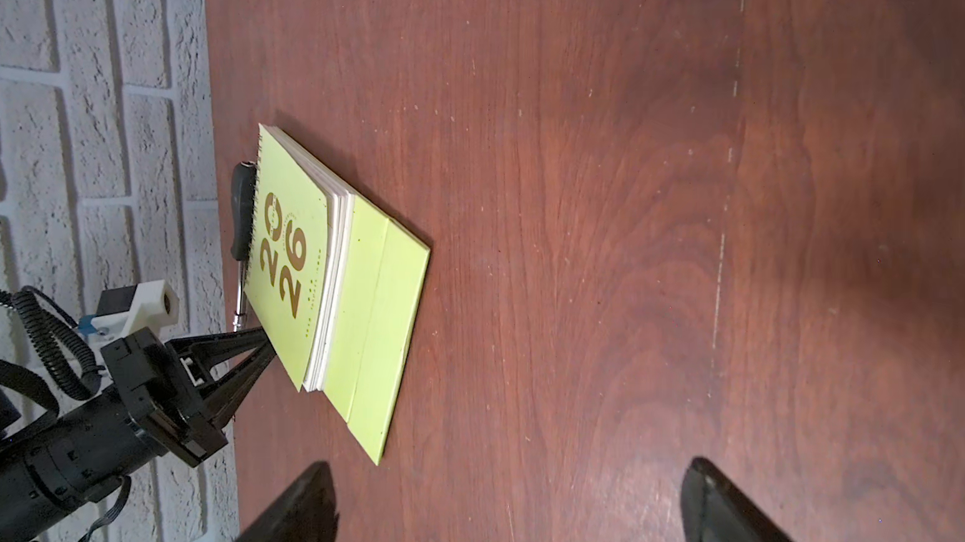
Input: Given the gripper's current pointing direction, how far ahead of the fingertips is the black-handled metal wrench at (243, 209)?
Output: Approximately 28.3 centimeters.
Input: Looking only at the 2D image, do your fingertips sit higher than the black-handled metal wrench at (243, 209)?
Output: No.
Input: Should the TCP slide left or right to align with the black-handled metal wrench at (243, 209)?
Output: I'm going with left.
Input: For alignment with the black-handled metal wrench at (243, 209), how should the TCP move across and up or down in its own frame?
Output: Shift 24.2 centimeters left and 5.1 centimeters down.
